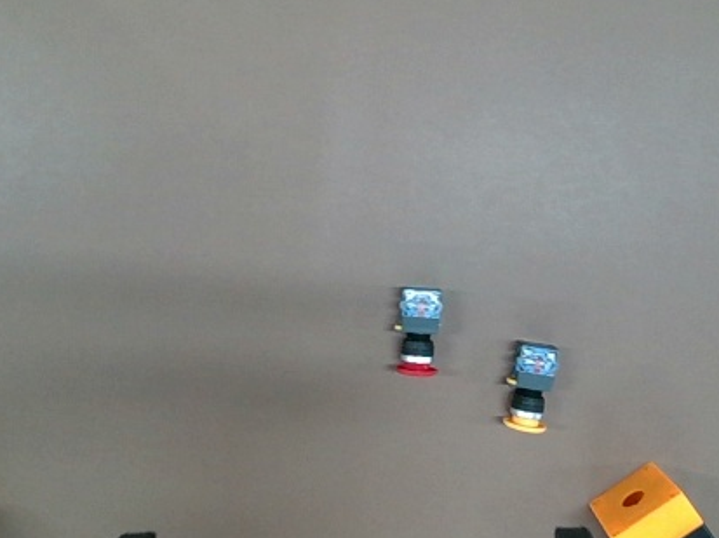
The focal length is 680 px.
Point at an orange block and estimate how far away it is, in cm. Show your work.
Pixel: (646, 512)
Opposite edges: (609, 537), (681, 489)
Span in pixels = sqrt((681 - 609)^2 + (537 - 489)^2) = 87 px
Physical span: about 7.3 cm
Distance from the camera = focal length * physical span / span in pixels = 680 * 7.3 / 87 = 57.1 cm
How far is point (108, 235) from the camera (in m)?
0.611
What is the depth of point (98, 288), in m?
0.617
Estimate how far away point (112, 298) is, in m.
0.618
